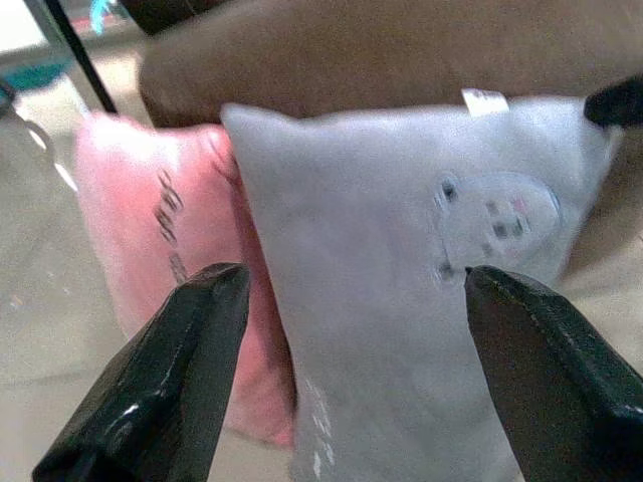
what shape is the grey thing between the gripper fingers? it's roughly rectangular, with pointed top corners.
Please report the distance between the lens and the spot at pixel (x=241, y=159). 29.1cm
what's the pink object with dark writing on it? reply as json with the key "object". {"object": "pillow"}
I want to know how far the spot at pixel (x=550, y=393) is from the camera. 6.8cm
What's the distance to the grey pillow seen at (x=402, y=302) from the camera position? 28.0cm
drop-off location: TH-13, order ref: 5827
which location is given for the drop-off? the drop-off location is TH-13.
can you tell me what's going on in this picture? a gripper with two dark fingers is reaching toward a couple of cushions on a pale floor, with a large brown padded thing behind them.
